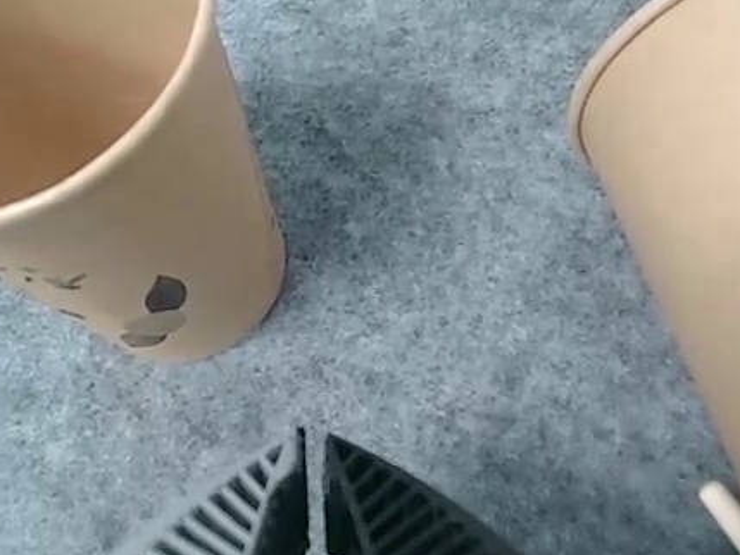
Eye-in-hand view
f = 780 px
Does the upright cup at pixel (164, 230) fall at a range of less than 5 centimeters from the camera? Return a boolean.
False

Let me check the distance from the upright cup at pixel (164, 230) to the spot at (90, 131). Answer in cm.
Approximately 6.0 centimeters

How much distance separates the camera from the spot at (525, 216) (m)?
Approximately 0.170 meters

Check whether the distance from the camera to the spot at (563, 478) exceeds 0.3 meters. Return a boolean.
False

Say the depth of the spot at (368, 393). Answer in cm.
Approximately 16.0 centimeters

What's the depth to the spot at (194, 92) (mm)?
Approximately 112 millimeters

